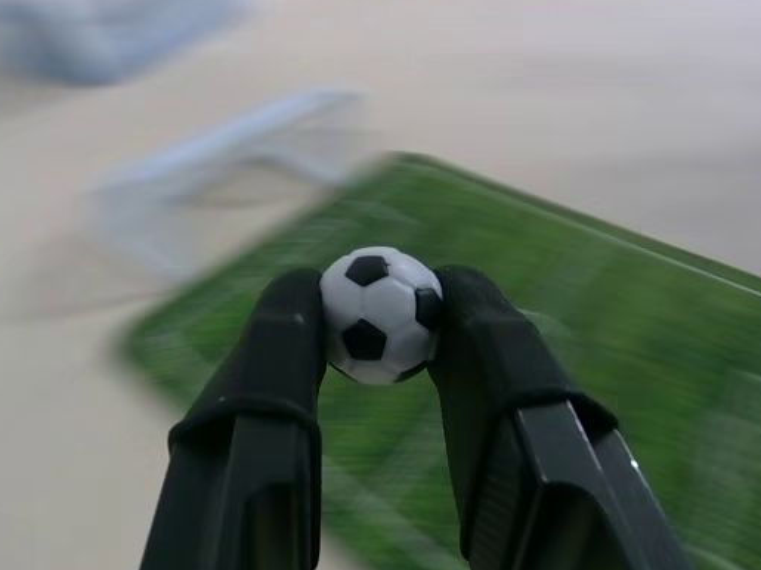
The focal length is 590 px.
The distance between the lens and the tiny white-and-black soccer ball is 8.7 centimetres.
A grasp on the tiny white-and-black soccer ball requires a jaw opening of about 1.6 centimetres.
